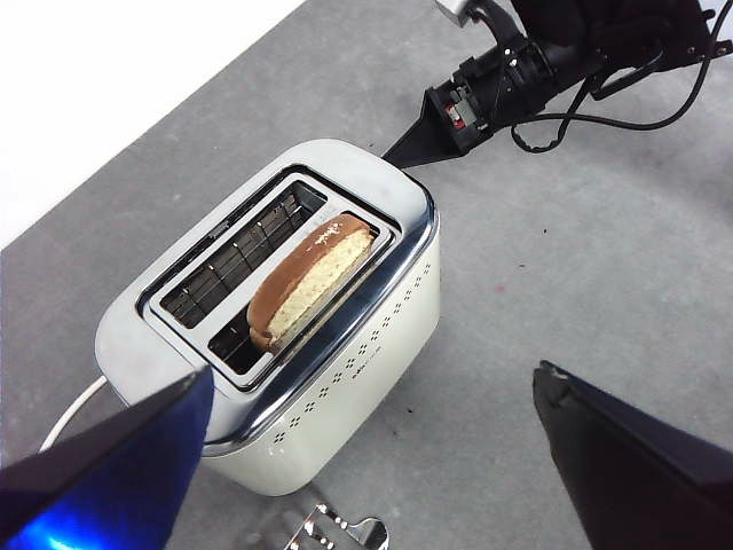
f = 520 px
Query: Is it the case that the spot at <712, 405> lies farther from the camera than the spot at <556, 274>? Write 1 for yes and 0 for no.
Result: 0
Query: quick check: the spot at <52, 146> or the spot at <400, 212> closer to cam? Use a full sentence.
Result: In the comparison between the spot at <52, 146> and the spot at <400, 212>, the closer to the camera is the spot at <400, 212>.
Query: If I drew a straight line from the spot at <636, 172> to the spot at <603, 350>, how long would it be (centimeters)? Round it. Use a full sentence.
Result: The direct distance between the spot at <636, 172> and the spot at <603, 350> works out to 23 centimetres.
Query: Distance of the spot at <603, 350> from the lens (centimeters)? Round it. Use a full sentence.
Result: In this image, the depth of the spot at <603, 350> is roughly 50 centimetres.
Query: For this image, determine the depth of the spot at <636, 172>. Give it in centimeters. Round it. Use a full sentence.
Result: The spot at <636, 172> is at a depth of 60 centimetres.
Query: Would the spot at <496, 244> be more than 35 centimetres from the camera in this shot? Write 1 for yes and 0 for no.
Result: 1
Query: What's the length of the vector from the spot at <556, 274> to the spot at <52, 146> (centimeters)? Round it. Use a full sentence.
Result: Going straight from the spot at <556, 274> to the spot at <52, 146> covers 61 centimetres.
